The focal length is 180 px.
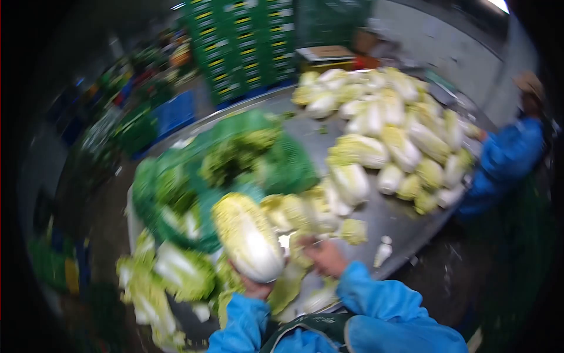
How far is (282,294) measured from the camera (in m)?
0.463

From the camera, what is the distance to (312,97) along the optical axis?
0.904 metres

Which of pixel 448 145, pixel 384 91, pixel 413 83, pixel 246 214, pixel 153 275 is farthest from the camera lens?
pixel 384 91

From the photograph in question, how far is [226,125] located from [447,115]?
37.29 inches

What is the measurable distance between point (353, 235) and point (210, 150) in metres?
0.607

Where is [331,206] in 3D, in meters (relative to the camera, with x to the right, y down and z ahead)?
(0.143, 0.110, 0.625)

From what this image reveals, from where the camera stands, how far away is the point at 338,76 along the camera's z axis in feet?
3.165

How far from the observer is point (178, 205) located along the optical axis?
0.640m

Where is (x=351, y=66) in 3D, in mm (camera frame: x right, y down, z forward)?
(663, -1200, 1653)

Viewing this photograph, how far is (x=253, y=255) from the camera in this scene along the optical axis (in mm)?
321

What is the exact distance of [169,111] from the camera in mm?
1946

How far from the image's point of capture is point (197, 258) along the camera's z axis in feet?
1.722

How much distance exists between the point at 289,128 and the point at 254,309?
76.8 cm

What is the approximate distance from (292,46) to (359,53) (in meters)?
0.884

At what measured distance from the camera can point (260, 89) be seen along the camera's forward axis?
2.129 metres

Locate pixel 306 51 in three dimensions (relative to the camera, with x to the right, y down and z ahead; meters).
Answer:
(0.168, -1.396, 1.692)

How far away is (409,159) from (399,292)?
1.626 ft

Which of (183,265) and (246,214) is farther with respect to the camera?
(183,265)

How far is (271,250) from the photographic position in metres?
0.341

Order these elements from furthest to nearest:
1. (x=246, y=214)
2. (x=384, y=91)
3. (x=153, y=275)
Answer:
(x=384, y=91) → (x=153, y=275) → (x=246, y=214)

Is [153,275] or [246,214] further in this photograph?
[153,275]

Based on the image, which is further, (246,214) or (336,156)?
(336,156)

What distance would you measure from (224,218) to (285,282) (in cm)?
29.9
